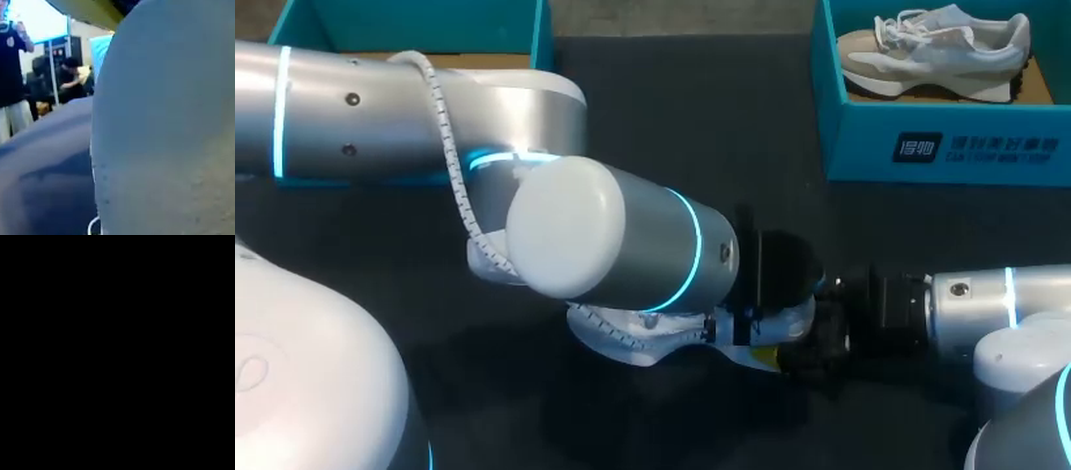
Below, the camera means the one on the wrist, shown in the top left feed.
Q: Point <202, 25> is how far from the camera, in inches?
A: 1.8 in
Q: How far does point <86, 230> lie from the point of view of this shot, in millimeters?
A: 169 mm
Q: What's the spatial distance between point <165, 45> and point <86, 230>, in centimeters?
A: 15.9 cm
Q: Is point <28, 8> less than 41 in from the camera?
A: no
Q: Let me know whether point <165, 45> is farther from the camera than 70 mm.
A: no
